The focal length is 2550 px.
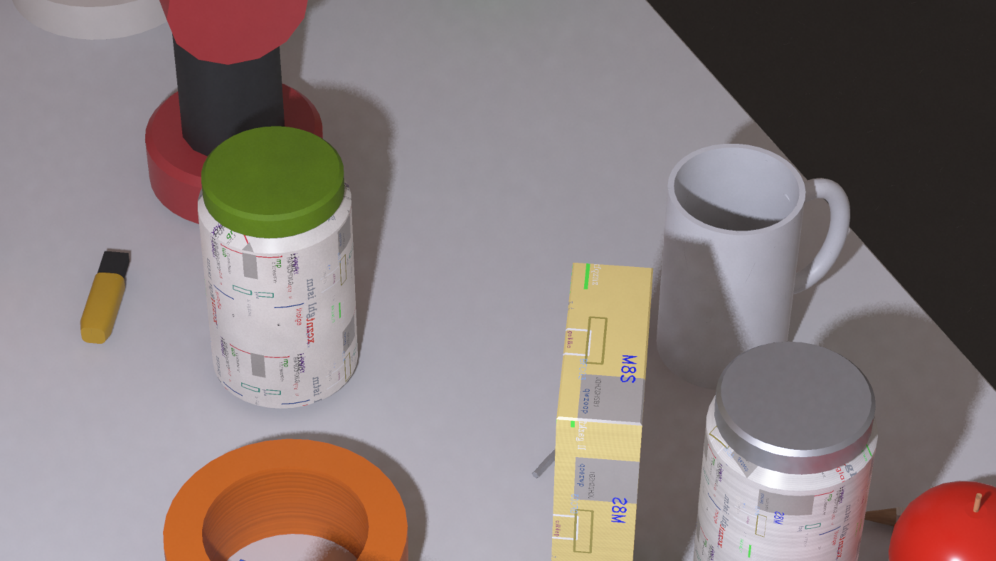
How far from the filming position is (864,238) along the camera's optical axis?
9.071 feet

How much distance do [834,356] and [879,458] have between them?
16.9 centimetres

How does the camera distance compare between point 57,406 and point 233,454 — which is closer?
point 233,454

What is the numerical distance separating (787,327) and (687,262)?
79 millimetres

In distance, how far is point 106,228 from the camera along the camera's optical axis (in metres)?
1.377

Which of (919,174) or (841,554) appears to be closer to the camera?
(841,554)

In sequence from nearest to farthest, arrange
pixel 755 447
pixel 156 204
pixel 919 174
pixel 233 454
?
pixel 755 447 → pixel 233 454 → pixel 156 204 → pixel 919 174

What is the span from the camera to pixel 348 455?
47.00 inches

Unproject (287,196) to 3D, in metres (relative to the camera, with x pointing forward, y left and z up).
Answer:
(1.199, 0.099, 0.040)

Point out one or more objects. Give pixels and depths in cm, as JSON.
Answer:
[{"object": "plug", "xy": [104, 297], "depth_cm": 131.8}, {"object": "mug", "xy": [735, 270], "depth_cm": 123.5}]

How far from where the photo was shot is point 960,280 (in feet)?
8.919

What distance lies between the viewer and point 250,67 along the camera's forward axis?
1.326 m

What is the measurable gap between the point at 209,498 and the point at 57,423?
0.135m

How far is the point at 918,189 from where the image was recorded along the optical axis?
111.14 inches

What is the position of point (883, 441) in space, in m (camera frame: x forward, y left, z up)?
(1.269, -0.192, -0.080)

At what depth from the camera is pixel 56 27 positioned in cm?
149.4

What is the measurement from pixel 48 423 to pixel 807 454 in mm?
410

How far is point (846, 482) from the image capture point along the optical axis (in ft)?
3.551
